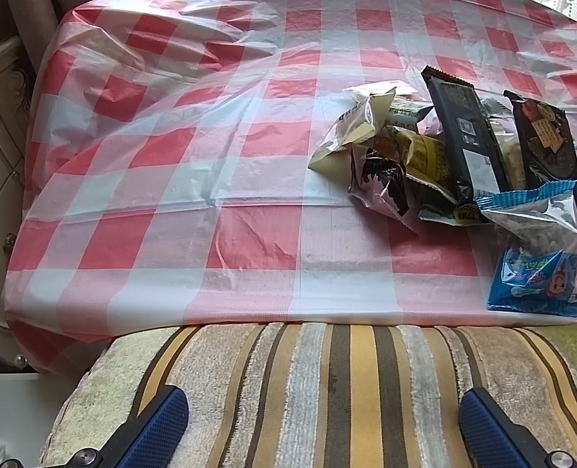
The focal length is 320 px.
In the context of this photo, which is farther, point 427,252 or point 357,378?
point 427,252

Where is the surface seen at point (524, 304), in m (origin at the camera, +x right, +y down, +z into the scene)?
(0.132, 0.034, 0.144)

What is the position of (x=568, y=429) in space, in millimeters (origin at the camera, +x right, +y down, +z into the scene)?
(101, 66, 68)

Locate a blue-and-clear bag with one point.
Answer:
[537, 249]

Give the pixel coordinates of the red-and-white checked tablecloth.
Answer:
(171,180)

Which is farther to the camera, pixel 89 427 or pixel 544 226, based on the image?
pixel 544 226

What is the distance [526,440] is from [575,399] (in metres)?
0.055

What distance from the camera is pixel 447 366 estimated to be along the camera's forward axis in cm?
10.6

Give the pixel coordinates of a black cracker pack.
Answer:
[547,141]

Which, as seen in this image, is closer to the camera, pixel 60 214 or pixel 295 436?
pixel 295 436

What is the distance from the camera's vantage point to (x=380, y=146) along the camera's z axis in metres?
0.222

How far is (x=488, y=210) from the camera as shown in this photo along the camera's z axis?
0.164 metres

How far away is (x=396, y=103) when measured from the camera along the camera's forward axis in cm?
25.2

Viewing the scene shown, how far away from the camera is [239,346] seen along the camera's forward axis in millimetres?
133

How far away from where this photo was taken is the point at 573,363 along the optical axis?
0.093m

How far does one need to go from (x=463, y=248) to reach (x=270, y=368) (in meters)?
0.145

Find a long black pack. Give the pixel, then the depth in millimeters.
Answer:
[466, 133], 198 millimeters

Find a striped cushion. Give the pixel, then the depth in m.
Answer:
(355, 433), 0.089 m

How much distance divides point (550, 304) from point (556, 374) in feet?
0.222

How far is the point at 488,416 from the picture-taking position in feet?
0.234

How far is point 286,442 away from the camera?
0.089 meters

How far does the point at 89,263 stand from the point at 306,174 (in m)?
0.177
